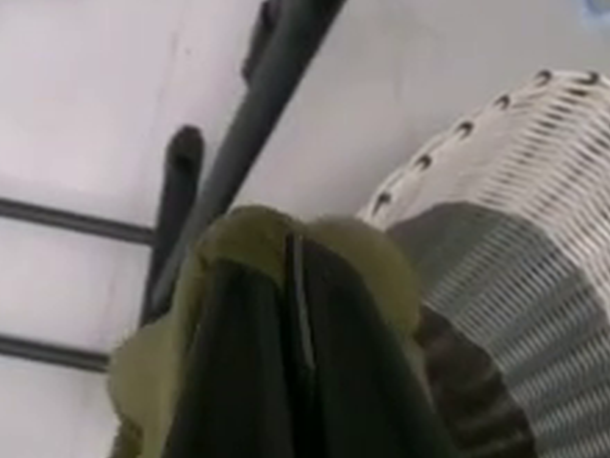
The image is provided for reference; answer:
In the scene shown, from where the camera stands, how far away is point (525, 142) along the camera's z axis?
0.665 metres

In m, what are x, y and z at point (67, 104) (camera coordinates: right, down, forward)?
(-0.262, -0.138, 0.982)

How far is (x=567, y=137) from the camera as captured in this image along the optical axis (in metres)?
0.657

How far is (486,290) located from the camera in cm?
80.0

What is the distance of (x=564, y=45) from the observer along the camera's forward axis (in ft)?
3.997

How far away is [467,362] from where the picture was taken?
2.804 ft

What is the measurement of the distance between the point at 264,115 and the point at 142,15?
22.50 inches

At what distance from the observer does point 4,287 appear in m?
0.892

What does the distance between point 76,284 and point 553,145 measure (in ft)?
1.625

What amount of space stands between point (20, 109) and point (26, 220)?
130 millimetres

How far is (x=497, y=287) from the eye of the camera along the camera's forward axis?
78.7cm

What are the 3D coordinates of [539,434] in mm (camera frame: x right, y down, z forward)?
(206, 182, 812)

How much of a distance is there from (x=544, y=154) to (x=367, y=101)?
1.466ft

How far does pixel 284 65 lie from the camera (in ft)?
1.604

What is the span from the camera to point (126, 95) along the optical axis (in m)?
1.007

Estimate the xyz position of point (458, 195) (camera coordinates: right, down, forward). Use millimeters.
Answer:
(114, -24, 698)
